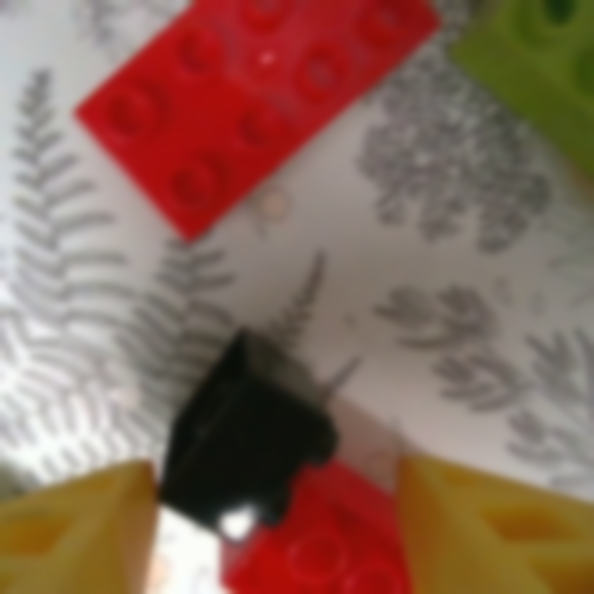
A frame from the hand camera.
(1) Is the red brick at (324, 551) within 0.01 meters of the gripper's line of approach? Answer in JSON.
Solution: {"result": false}
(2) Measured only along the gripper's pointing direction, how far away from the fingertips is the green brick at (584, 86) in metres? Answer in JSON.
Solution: {"result_m": 0.033}
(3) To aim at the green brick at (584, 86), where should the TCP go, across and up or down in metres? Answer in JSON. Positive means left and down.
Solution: {"left_m": -0.061, "down_m": -0.069}
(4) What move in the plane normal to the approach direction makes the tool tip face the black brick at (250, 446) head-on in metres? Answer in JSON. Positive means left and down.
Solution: {"left_m": 0.005, "down_m": -0.013}
